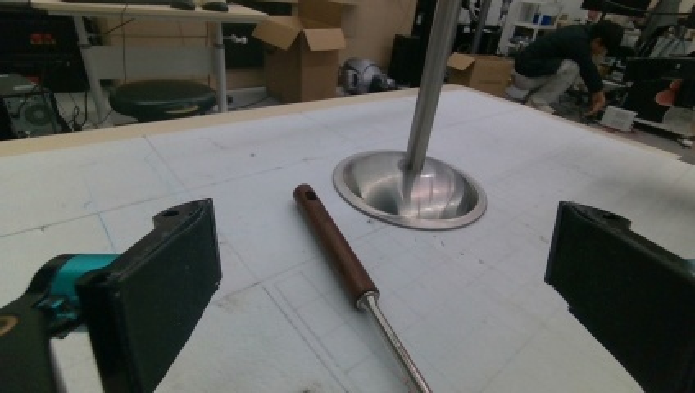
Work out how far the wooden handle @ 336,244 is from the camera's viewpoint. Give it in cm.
23.7 cm.
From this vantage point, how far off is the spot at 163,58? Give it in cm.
180.1 cm.
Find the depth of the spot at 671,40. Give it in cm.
277.6 cm.
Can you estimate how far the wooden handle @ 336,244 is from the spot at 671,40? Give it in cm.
380.7 cm.
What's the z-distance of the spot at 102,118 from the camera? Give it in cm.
163.7 cm.
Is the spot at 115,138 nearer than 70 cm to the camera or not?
Yes.
